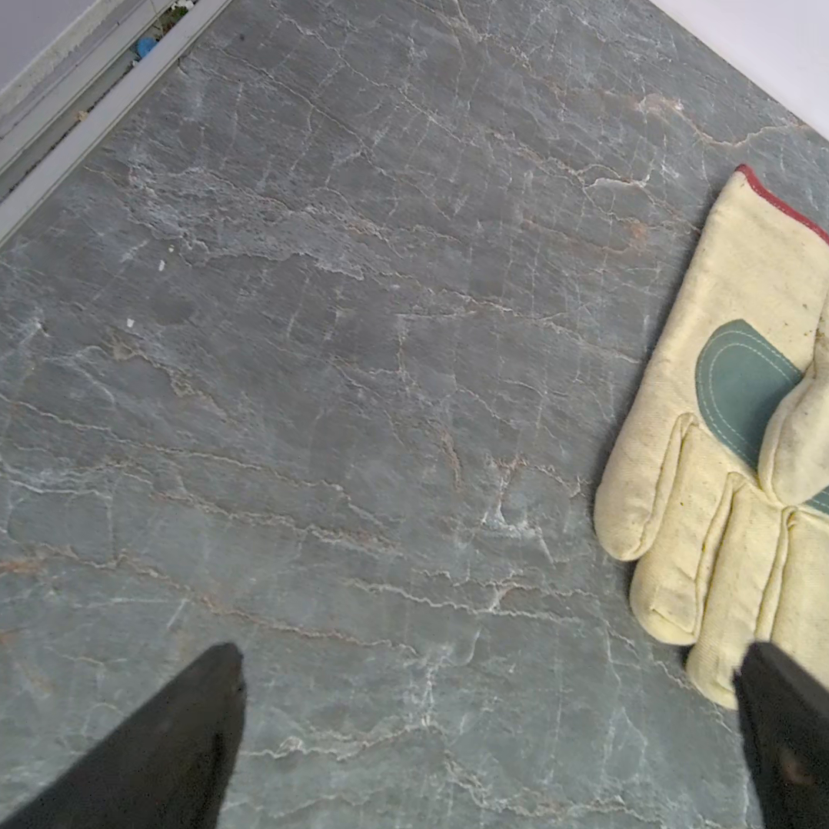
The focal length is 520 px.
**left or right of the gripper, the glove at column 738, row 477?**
Right

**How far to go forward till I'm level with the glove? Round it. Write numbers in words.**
Five inches

